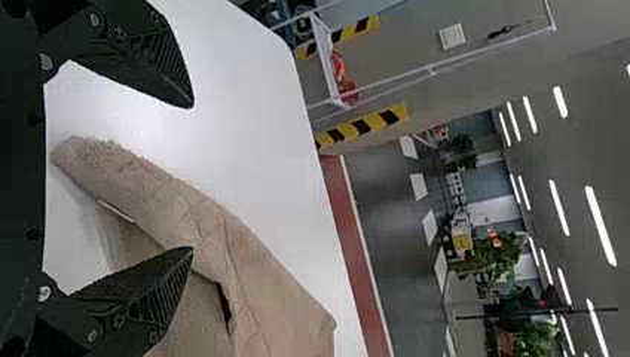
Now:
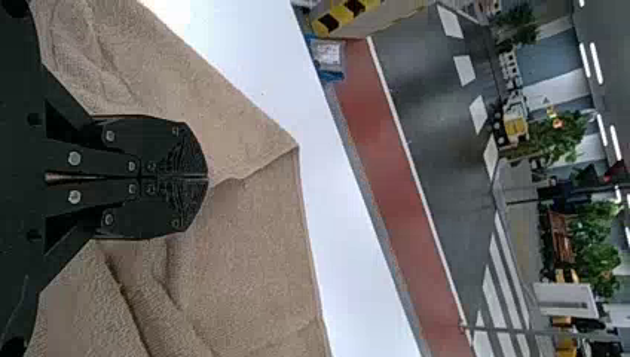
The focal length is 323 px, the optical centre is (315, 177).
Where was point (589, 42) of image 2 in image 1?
[517, 174]
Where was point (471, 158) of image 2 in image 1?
[424, 267]
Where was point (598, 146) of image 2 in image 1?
[532, 265]
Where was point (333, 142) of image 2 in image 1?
[348, 301]
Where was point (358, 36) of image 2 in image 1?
[336, 153]
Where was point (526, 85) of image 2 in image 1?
[469, 203]
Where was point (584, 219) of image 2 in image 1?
[528, 339]
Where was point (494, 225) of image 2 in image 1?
[445, 341]
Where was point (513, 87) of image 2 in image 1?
[458, 203]
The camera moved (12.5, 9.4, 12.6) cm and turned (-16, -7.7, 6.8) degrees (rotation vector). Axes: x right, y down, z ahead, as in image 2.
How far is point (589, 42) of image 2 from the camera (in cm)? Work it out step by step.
Match in image 1: (517, 174)
Lens distortion: small
Without the rotation = (517, 174) rotated by (16, 7.7, -6.8) degrees = (590, 44)
Shift in y = 44 - 42 = 2 px, too small to triangulate
Estimated depth ≈ 939.3 cm
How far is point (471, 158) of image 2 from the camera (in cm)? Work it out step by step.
Match in image 1: (424, 267)
Lens distortion: small
Without the rotation = (424, 267) rotated by (16, 7.7, -6.8) degrees = (476, 161)
Shift in x = 476 - 471 = 5 px, too small to triangulate
Estimated depth ≈ 513.8 cm
